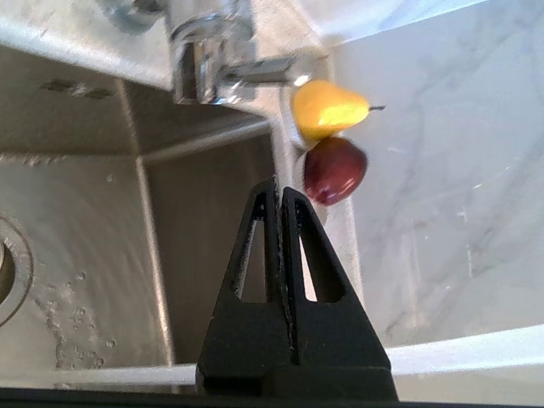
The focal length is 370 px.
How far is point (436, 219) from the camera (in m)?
0.509
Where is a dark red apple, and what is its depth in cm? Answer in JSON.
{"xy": [334, 169], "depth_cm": 47.2}
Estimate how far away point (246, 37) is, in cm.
21.3
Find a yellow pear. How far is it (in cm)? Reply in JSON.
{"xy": [327, 107], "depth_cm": 48.0}
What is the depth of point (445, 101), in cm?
49.5
